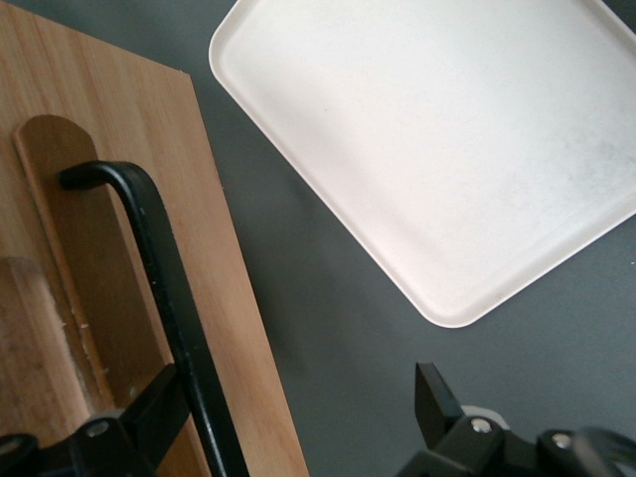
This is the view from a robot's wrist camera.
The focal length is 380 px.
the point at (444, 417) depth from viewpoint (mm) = 103
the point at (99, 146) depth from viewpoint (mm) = 171
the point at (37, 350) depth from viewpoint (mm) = 126
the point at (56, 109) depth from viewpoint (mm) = 156
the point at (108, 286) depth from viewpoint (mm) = 149
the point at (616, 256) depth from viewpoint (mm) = 322
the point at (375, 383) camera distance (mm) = 417
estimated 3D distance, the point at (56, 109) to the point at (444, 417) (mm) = 183
